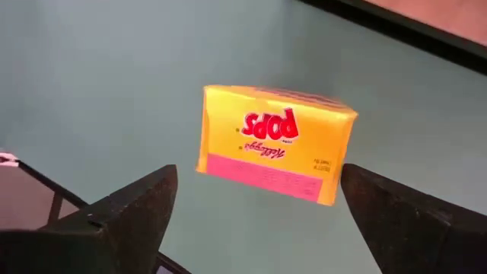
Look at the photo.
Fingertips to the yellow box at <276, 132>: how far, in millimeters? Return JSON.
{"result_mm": 22}

